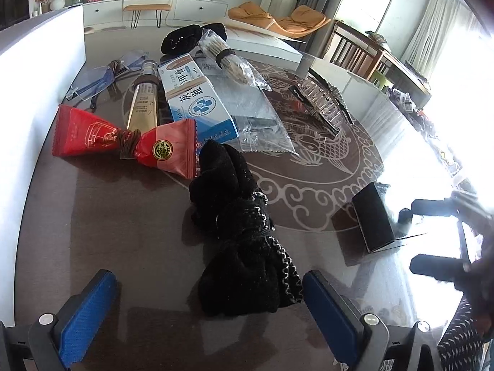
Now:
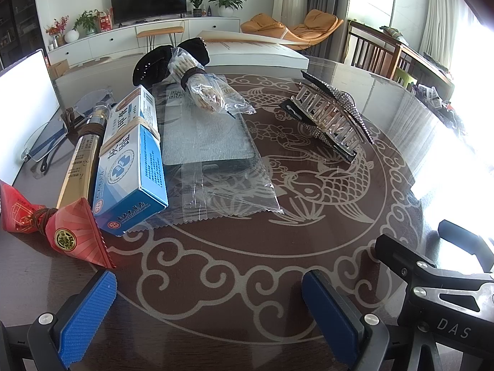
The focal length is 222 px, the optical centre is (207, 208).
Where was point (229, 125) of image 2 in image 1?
[256, 96]
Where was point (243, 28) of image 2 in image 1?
[230, 13]
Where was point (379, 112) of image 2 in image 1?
[354, 105]
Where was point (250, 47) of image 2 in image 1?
[254, 37]
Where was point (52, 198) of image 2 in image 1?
hidden
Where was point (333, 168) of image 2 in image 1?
[324, 137]
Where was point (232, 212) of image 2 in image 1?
[267, 151]
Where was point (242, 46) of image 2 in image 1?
[248, 36]
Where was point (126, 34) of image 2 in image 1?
[112, 7]
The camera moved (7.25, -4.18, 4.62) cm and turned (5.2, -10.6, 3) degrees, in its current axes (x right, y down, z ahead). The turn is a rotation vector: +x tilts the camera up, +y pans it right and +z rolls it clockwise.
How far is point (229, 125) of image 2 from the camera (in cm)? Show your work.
In image 1: (256, 96)
Lens distortion: too large to triangulate
Depth ≈ 17.7 cm
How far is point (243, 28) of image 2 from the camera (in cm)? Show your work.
In image 1: (230, 13)
Lens distortion: too large to triangulate
Depth ≈ 149.2 cm
